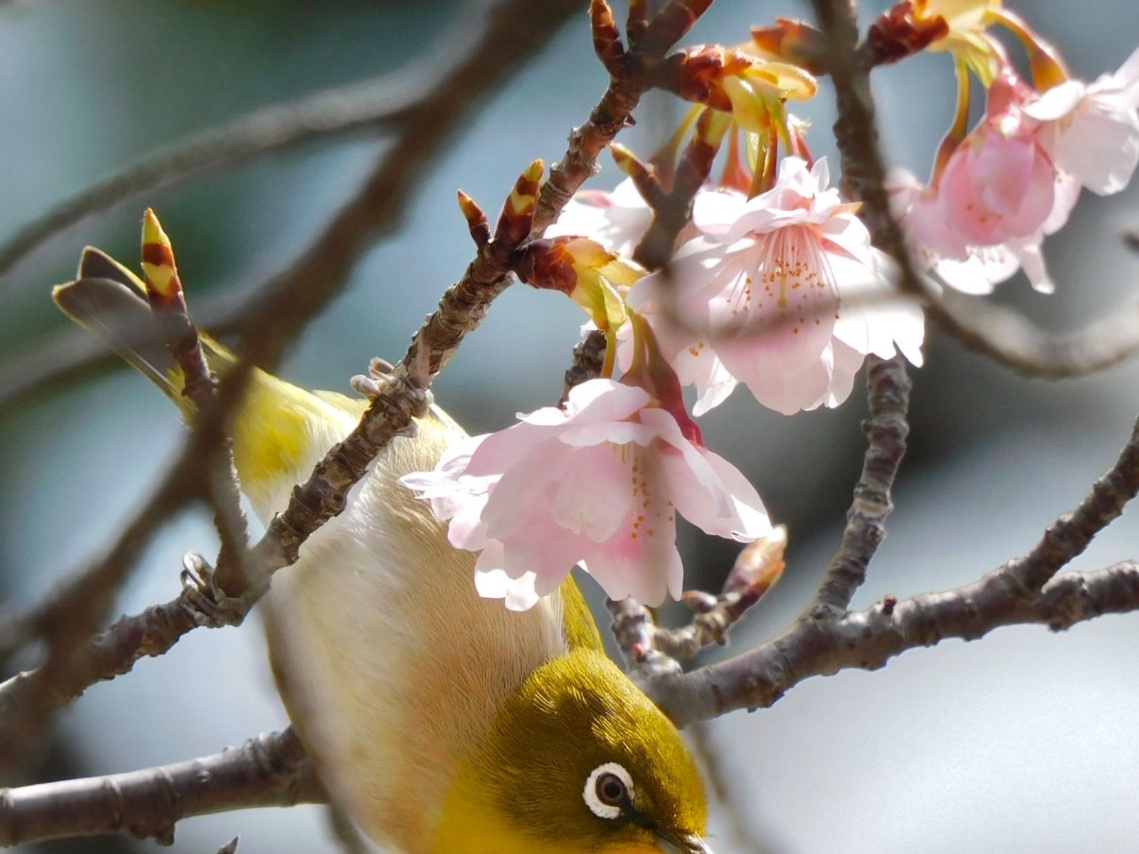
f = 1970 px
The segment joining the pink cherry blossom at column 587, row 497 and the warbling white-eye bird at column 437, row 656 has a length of 7.9 centimeters.
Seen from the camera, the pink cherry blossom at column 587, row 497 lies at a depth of 18.2 centimeters.
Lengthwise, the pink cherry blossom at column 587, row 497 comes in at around 3.2 centimeters.
